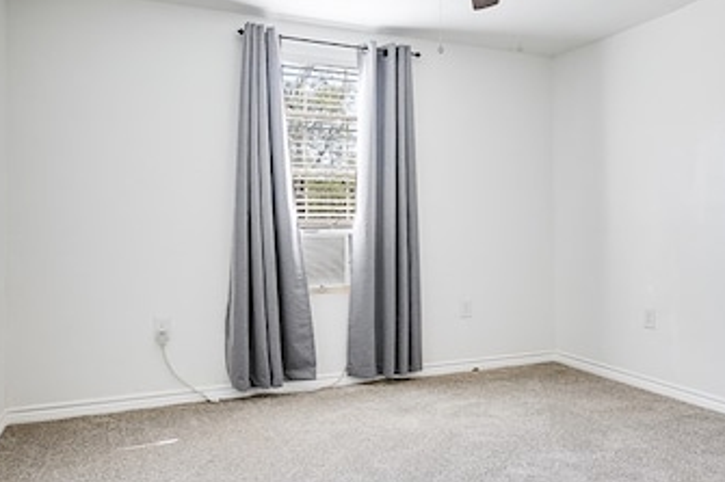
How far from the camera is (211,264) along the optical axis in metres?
3.62

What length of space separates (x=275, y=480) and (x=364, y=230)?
5.85ft

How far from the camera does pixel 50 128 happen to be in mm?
3358

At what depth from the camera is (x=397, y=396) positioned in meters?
3.60

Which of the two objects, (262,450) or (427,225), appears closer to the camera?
(262,450)

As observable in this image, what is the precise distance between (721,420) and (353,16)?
3.00 metres

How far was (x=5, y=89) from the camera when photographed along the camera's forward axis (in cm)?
324

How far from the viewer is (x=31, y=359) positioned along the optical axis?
10.9 feet

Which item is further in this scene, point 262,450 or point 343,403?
point 343,403

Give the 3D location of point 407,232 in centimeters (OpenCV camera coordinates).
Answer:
(31, -6, 393)

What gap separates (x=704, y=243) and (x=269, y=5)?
109 inches

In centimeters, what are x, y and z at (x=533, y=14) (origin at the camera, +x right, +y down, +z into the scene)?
(101, -134, 348)

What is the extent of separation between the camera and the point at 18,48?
3.31 meters

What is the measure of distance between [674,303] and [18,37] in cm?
384

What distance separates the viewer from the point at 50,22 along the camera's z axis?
132 inches

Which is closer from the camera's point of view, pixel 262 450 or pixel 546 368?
pixel 262 450

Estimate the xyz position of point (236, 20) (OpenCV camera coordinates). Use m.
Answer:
(-0.73, -1.31, 3.68)

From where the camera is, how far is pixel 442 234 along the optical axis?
415 centimetres

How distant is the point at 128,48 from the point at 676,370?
357 cm

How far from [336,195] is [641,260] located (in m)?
1.96

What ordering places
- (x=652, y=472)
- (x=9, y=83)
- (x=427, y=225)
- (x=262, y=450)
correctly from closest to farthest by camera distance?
(x=652, y=472)
(x=262, y=450)
(x=9, y=83)
(x=427, y=225)

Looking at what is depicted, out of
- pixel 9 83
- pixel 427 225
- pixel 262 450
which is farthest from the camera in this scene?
pixel 427 225

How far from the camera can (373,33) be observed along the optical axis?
3.97m
